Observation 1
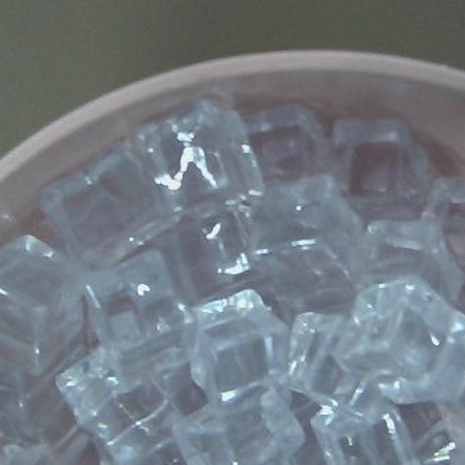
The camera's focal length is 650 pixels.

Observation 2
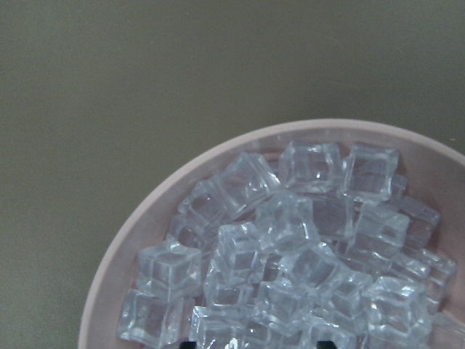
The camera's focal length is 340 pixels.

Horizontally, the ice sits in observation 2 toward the right.
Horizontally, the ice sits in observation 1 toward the right.
